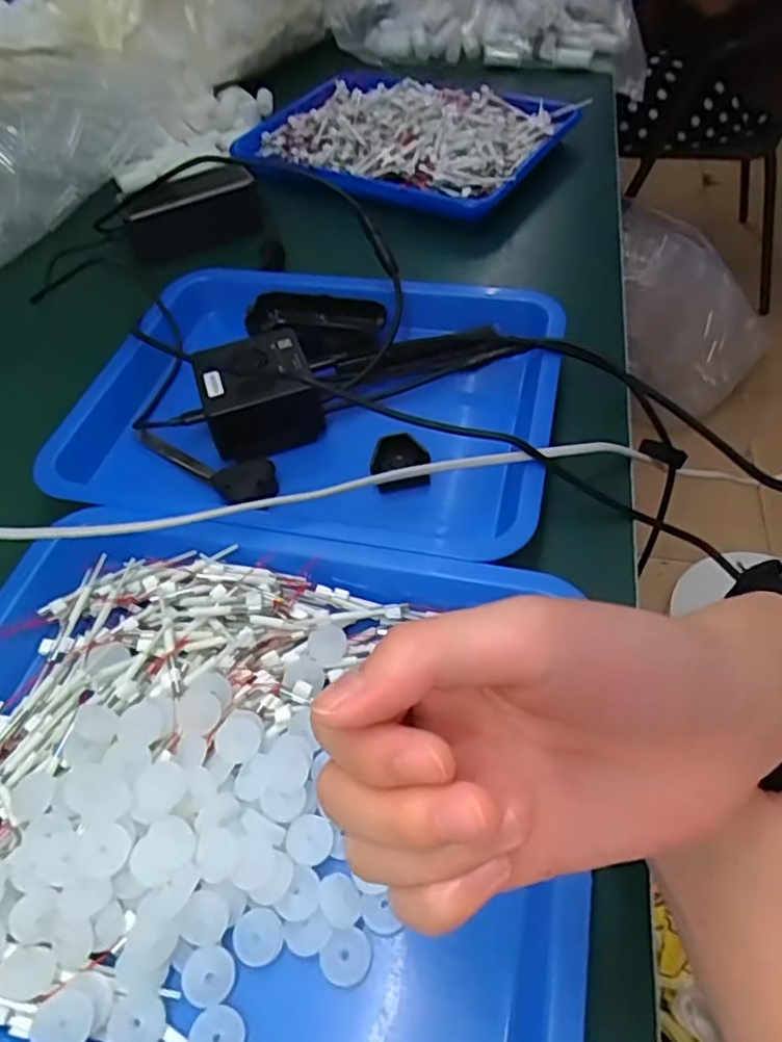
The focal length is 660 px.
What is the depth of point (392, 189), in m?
0.66
